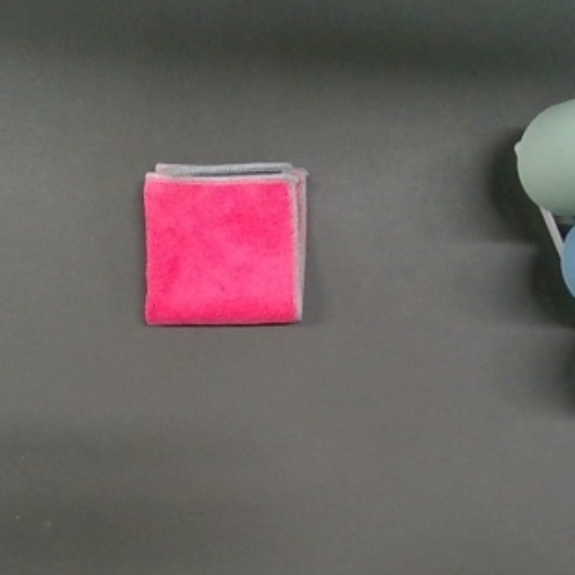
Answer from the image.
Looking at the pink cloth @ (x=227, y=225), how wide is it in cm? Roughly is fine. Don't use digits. twelve centimetres
